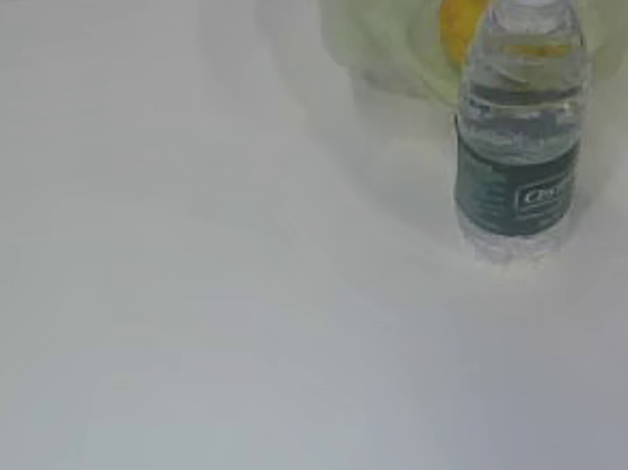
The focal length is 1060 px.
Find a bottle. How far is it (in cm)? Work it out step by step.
Position in the image: (521, 115)
Endpoints: (463, 83), (582, 99)
Size in the image = sqrt((582 - 463)**2 + (99 - 83)**2) = 120 px
Real size ~ 5.3 cm
Depth = focal length * real size / size in the image = 1060 * 5.3 / 120 = 46.8 cm
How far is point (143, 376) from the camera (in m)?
0.534
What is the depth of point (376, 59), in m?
0.608
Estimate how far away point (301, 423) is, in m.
0.515
